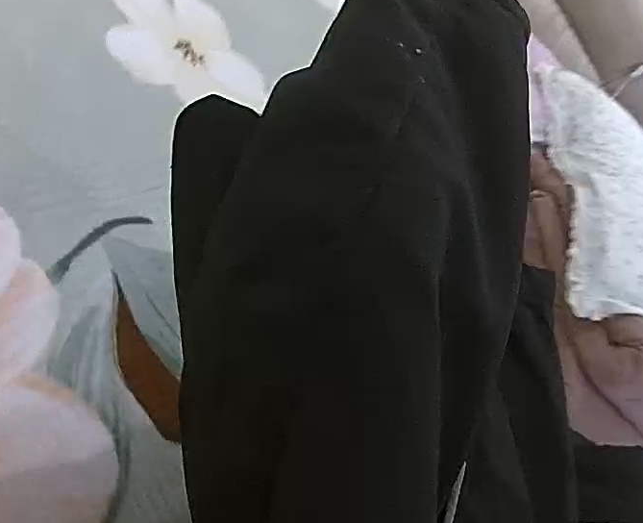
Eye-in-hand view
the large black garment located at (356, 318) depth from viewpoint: 8.5 centimeters
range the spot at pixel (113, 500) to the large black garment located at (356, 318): 18.9 centimeters
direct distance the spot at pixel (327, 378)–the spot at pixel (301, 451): 1.1 centimeters
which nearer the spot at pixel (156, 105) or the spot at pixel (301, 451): The spot at pixel (301, 451)
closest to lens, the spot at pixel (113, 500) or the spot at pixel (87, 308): The spot at pixel (113, 500)
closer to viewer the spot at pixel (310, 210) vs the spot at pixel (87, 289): The spot at pixel (310, 210)
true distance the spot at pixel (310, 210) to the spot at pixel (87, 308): 20.6 centimeters
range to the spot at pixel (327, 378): 8.2 centimeters
